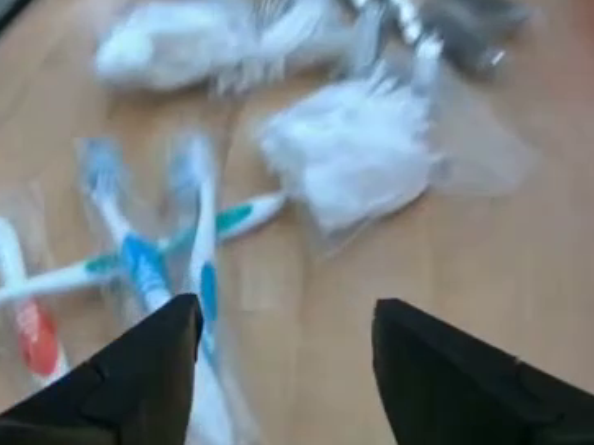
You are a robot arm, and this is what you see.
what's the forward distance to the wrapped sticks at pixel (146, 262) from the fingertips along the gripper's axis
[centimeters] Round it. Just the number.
9
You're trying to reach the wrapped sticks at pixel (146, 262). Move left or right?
left
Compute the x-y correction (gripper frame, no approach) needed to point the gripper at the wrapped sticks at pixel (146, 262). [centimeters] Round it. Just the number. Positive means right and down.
[-4, 3]
